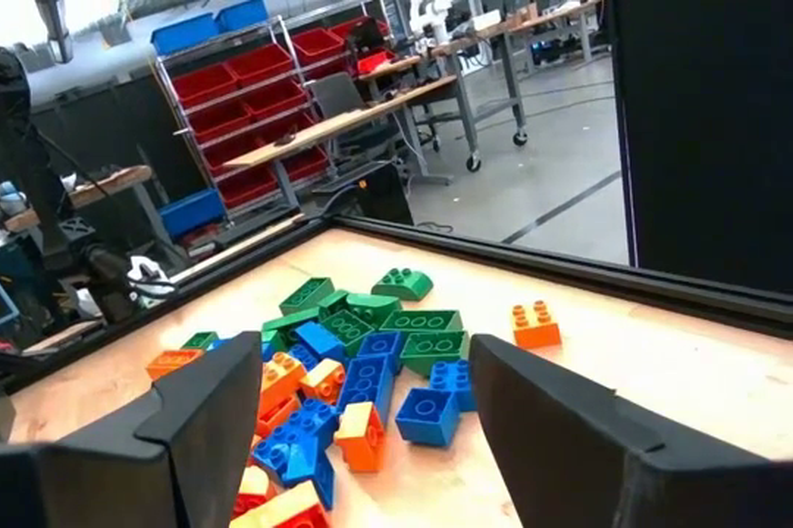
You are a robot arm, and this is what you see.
### Of the green block at <404, 283> and the blue block at <428, 417>, which is farther away from the fingertips on the gripper?
Options: the green block | the blue block
the green block

### Keeping the green block at <404, 283> where it is, which way must the orange block at <535, 324> be moved to reach it, right or left?
Options: left | right
left

### In the image, should the blue block at <428, 417> move up or down to reach the orange block at <535, 324>?
Options: down | up
up

